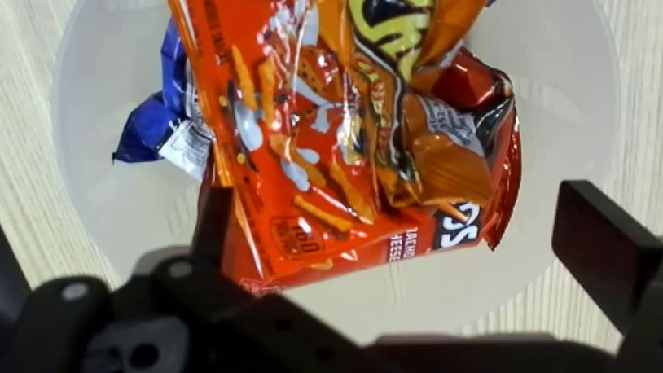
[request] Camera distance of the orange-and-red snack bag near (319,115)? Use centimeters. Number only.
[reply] 18.7
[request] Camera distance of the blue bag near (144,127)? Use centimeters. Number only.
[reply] 24.4
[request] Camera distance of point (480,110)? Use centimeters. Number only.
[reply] 21.2
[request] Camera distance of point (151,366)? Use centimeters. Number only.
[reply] 10.8
